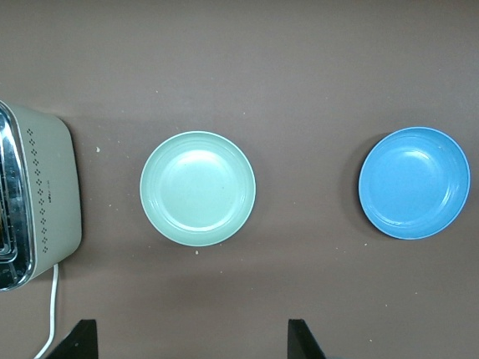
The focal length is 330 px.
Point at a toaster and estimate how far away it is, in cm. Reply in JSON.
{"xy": [28, 142], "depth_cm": 41.3}
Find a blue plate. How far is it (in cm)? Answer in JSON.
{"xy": [415, 174], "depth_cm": 57.0}
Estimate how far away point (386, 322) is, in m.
0.61
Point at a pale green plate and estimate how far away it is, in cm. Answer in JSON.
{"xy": [197, 177], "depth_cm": 56.8}
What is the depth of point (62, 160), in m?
0.50
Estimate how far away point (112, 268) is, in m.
0.59
